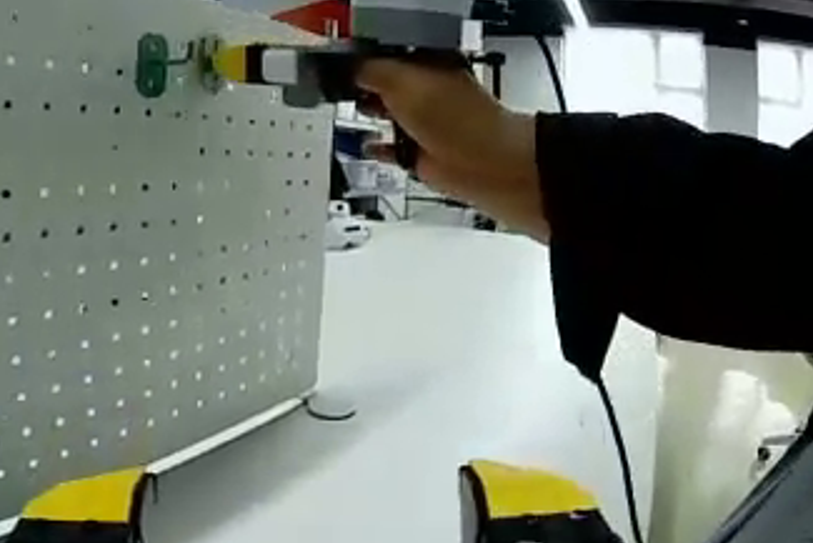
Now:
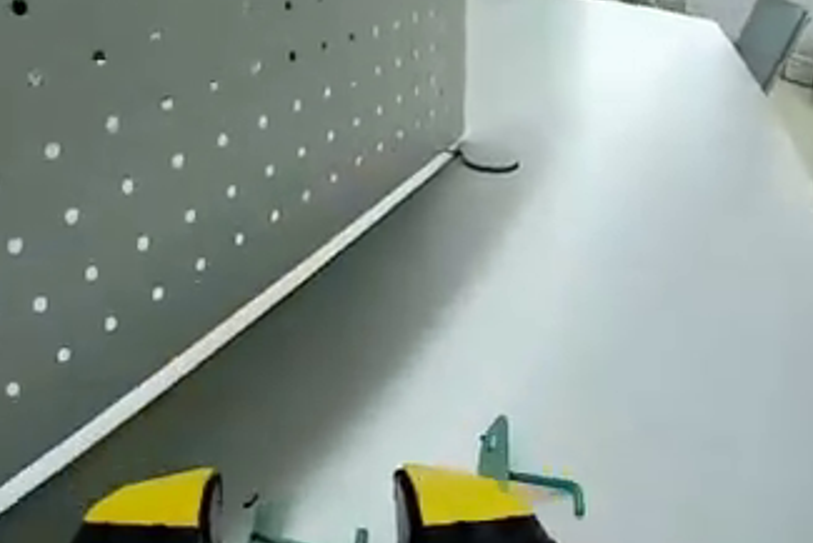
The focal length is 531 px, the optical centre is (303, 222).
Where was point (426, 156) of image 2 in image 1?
[276, 399]
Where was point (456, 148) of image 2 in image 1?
[305, 397]
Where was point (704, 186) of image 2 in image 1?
[522, 437]
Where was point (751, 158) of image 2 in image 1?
[594, 407]
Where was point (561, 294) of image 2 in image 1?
[329, 519]
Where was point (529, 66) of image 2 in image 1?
[420, 320]
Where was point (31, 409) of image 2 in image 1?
out of view
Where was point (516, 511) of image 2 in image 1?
on the gripper
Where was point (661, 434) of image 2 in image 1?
out of view
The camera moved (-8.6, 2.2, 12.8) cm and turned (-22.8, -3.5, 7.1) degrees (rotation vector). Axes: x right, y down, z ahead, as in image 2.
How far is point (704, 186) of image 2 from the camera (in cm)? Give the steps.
Same point in image 1: (522, 437)
Lens distortion: too large to triangulate
Depth by eye ≈ 35.8 cm
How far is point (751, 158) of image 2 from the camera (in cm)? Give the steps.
Same point in image 1: (594, 407)
Lens distortion: too large to triangulate
Depth by eye ≈ 39.5 cm
